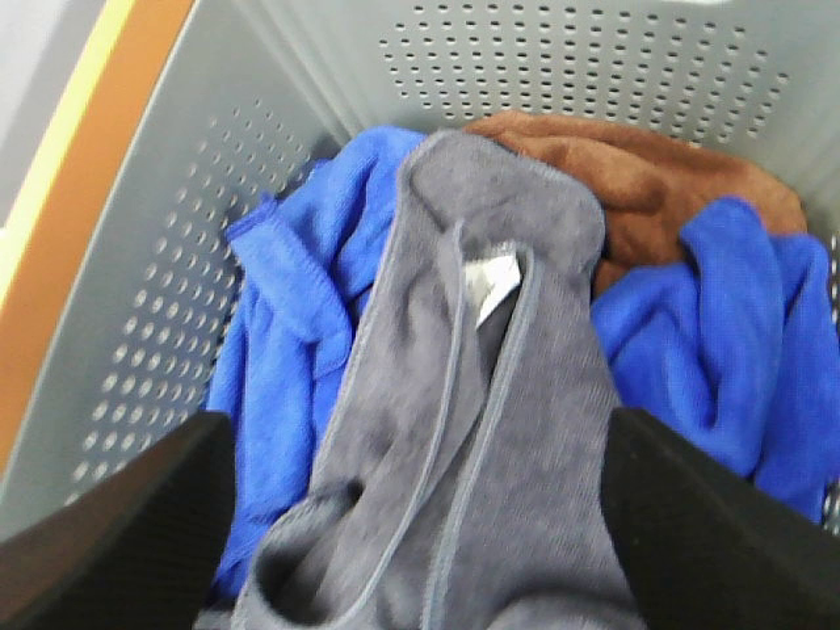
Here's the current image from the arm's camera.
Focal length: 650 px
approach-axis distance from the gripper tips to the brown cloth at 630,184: 0.198 metres
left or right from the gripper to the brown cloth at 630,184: Right
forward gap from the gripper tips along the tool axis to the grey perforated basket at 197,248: 0.147 metres
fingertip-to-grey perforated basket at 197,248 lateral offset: Left by 0.085 metres
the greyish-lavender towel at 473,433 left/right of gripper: Right
